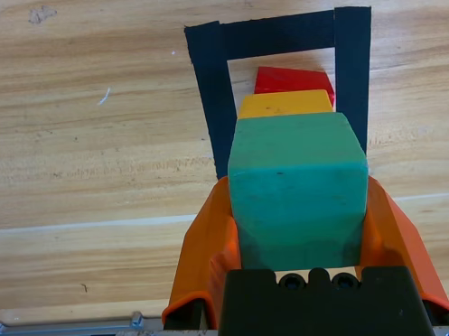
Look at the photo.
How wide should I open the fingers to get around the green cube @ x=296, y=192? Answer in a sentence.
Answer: The width of the green cube @ x=296, y=192 is 4.1 centimeters.
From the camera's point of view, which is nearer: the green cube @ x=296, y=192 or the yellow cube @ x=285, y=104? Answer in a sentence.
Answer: Comparing the green cube @ x=296, y=192 and the yellow cube @ x=285, y=104, the smaller distance from the camera belongs to the green cube.
